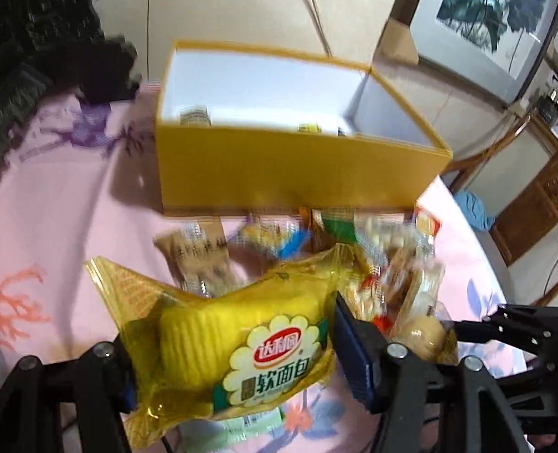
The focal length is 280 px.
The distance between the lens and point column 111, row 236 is 9 inches.
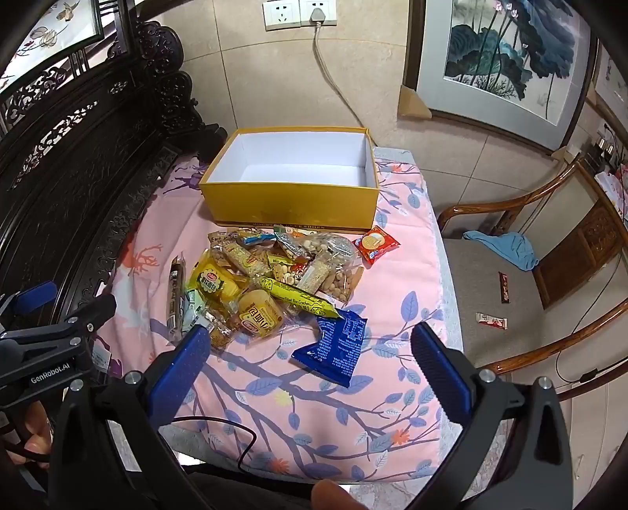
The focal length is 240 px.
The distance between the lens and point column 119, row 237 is 16 inches.
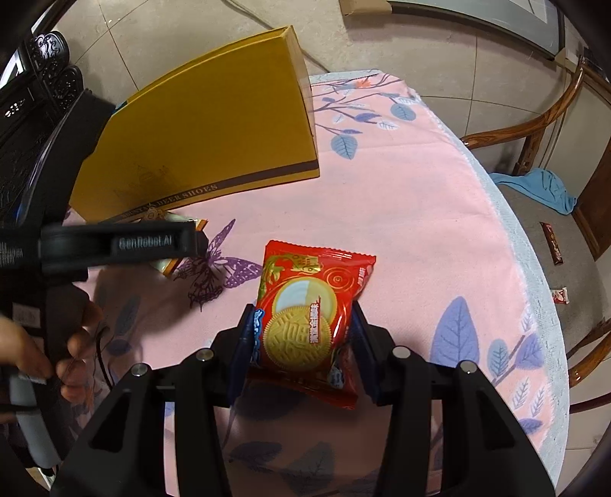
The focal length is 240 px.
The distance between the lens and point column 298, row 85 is 5 inches.
